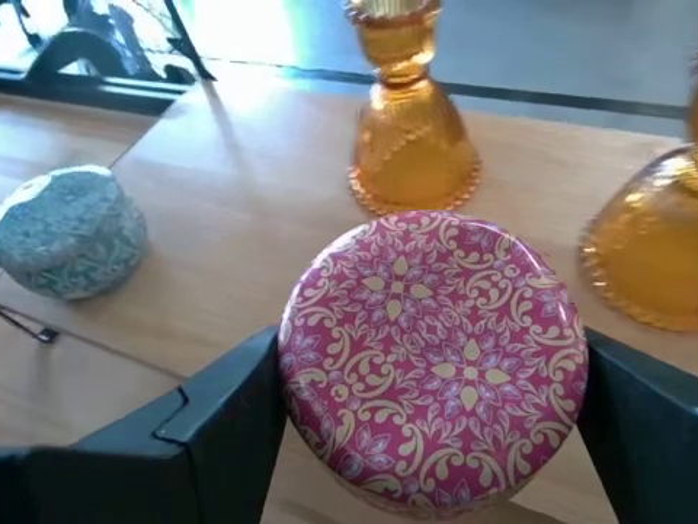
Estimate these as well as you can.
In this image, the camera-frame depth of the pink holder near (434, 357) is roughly 8 cm.
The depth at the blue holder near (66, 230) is 21 cm.
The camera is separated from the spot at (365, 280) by 9 cm.
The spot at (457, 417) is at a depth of 8 cm.
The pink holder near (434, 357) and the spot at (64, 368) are 26 cm apart.
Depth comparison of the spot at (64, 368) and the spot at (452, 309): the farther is the spot at (64, 368).
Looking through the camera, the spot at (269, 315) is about 21 cm away.
